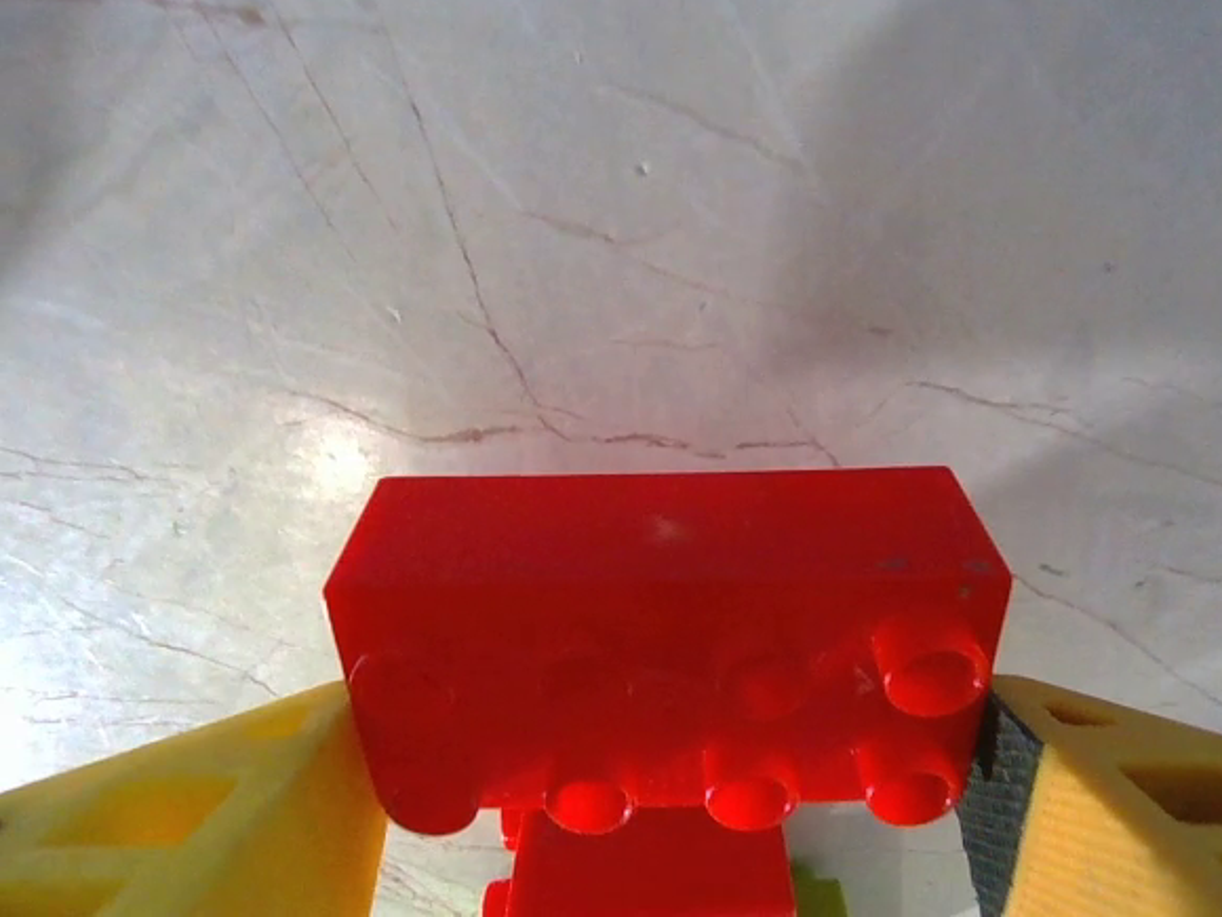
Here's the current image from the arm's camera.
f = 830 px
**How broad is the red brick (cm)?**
3.5 centimeters

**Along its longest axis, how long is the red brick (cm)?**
6.3 centimeters

